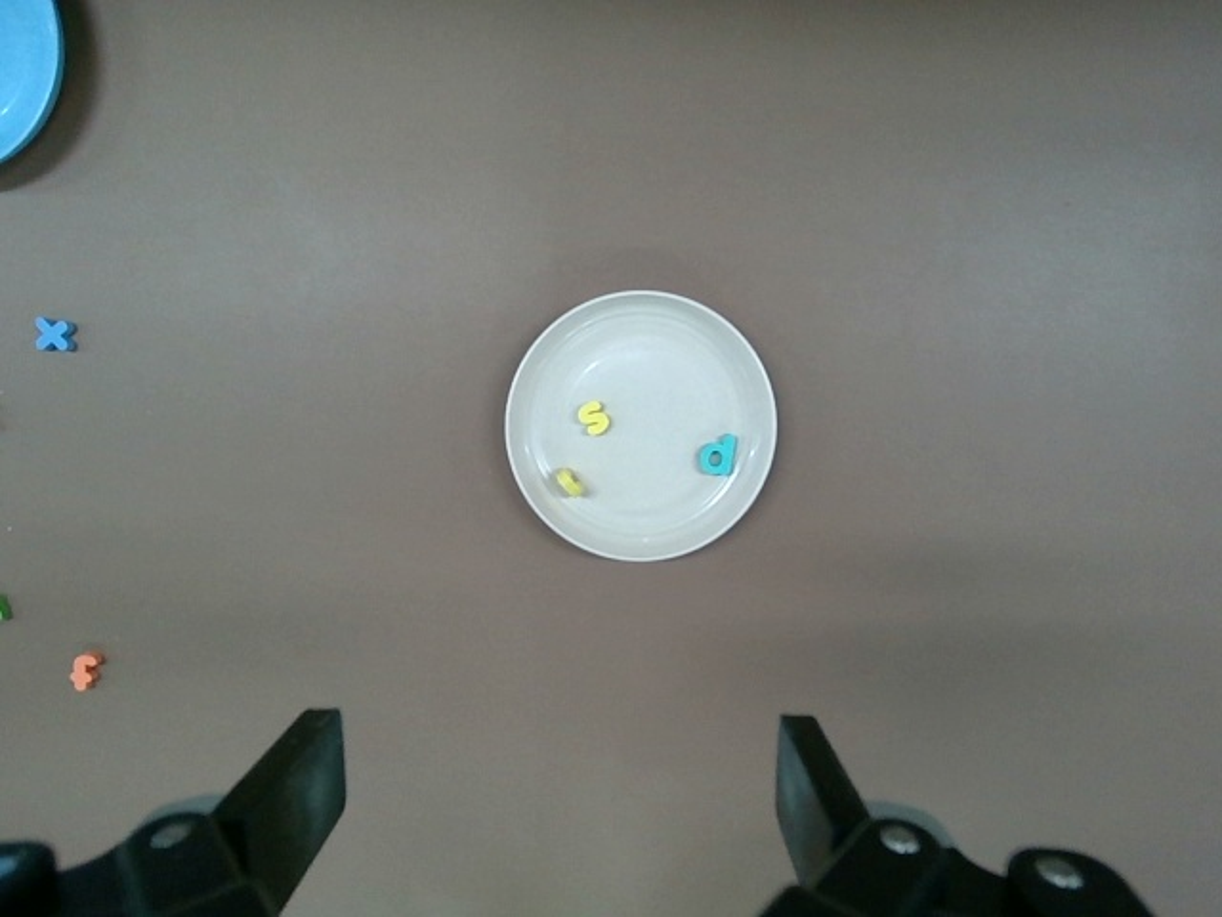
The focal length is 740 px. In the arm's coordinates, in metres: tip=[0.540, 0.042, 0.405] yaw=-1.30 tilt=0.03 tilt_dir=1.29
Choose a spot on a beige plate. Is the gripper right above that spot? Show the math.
Beige plate: pixel (650, 365)
Spot straight below the gripper: (611, 487)
Gap right in the image ≈ 0.030 m
Gap up in the image ≈ 0.091 m
Image right, in the arm's axes = (cos(yaw), sin(yaw)) = (cos(-1.30), sin(-1.30)) = (0.267, -0.964)
Image up, in the arm's axes = (-sin(yaw), cos(yaw)) = (0.964, 0.267)
Move = gap right * image right + gap up * image up = 0.030 * (0.267, -0.964) + 0.091 * (0.964, 0.267) = (0.096, -0.005) m
Target = tip + move = (0.540, 0.042) + (0.096, -0.005) = (0.636, 0.037) m
Distance to move = sqrt(0.096^2 + (-0.005)^2) = 0.096 m
Lined up (within 0.02 m)? 0.096 >= 0.02, so no
